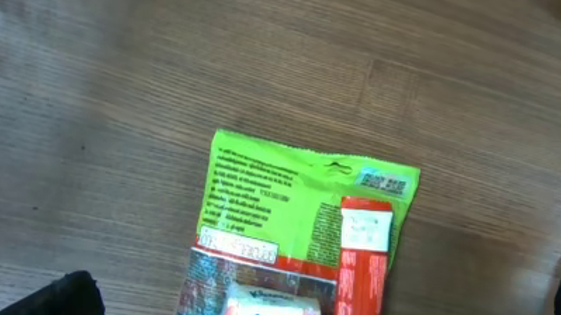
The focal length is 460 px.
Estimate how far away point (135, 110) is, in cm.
29.2
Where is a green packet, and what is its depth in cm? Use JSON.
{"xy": [279, 184], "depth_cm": 28.8}
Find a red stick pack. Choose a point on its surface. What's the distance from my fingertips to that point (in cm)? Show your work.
Where the fingertips would meet: pixel (326, 296), depth ≈ 9.5 cm
Red stick pack: pixel (360, 274), depth ≈ 28.2 cm
Ahead = object depth − fingertip depth = 28.2 − 9.5 = 18.7 cm
Right of the fingertips ≈ 1.9 cm
Down from the fingertips ≈ 5.3 cm
Distance = √(ahead² + right² + down²) = √(18.7² + 1.9² + 5.3²) = 19.5 cm
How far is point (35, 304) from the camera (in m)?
0.077
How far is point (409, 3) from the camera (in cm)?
34.1
